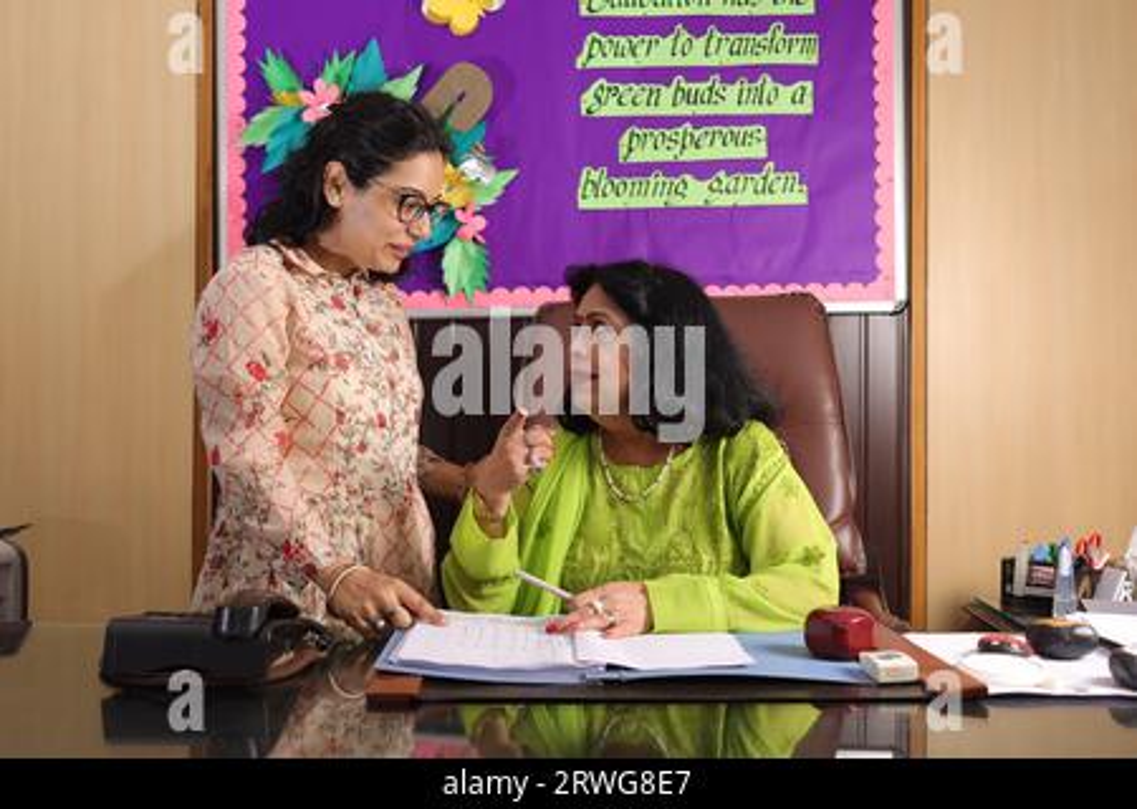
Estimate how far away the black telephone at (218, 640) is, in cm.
99.5
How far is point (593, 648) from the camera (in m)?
1.094
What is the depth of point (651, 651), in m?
1.089
